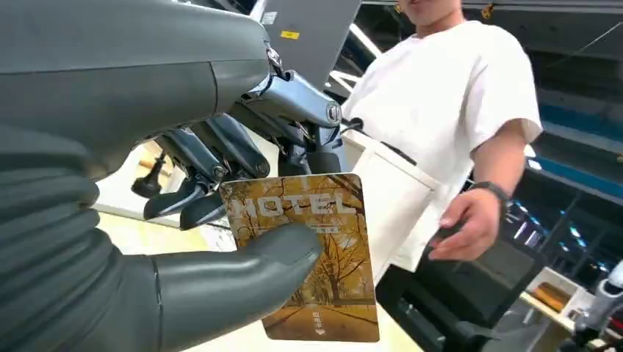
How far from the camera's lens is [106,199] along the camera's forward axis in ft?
1.35

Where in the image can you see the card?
(342,263)

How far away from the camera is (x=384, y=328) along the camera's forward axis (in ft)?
1.73

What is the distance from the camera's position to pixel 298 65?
2.017 feet
